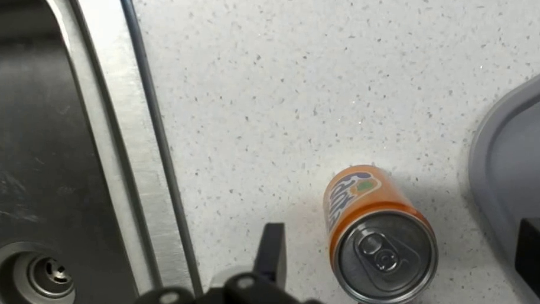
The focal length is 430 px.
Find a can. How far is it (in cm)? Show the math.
Position in the image: (380, 234)
Edge pixels: (334, 273), (410, 204)
Span in pixels = √((410 - 334)² + (273 - 204)²) = 103 px
Real span ≈ 5.4 cm
Depth = focal length × real span / span in pixels = 430 × 5.4 / 103 = 22.5 cm
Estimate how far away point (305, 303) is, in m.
0.100
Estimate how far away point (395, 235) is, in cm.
22.4
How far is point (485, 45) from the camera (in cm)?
29.6
